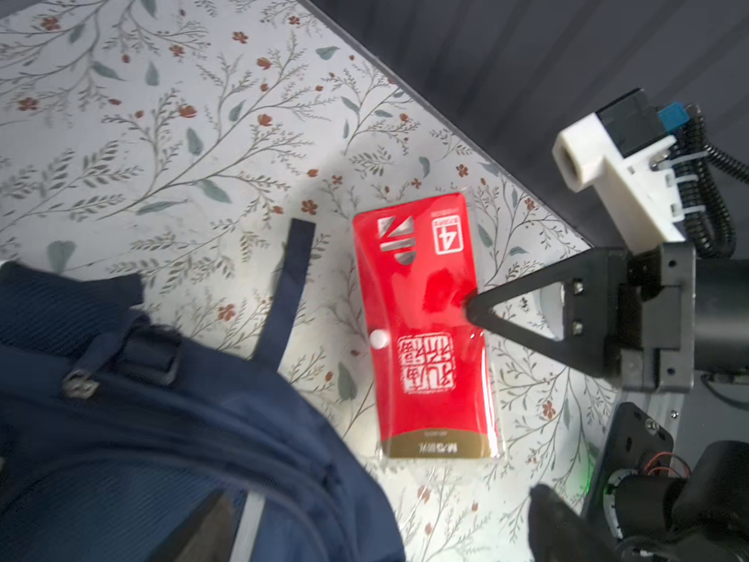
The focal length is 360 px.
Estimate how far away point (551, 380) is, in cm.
38.6
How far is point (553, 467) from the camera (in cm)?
35.6
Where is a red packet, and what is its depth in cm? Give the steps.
Position in the image: (420, 334)
Edges: (367, 340), (474, 325)
Apparent size = √((474 − 367)² + (340 − 325)²) = 108 px
Physical size ≈ 7.2 cm
Depth = focal length × physical size / apparent size = 360 × 7.2 / 108 = 24.0 cm
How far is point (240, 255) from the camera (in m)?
0.335
